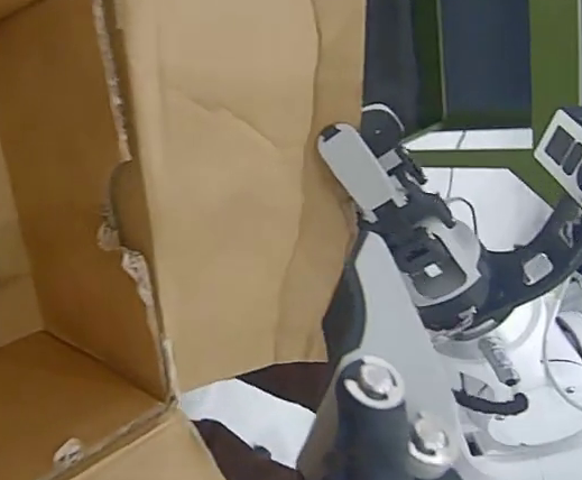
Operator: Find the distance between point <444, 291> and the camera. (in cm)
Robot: ~34 centimetres
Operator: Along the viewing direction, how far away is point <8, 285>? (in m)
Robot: ~0.36 metres
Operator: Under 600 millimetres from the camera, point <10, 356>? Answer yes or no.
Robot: yes
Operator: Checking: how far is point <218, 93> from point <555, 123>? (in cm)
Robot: ~19 centimetres
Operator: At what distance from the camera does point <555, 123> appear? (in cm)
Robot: ~34 centimetres
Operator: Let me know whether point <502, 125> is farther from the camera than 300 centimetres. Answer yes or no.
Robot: no
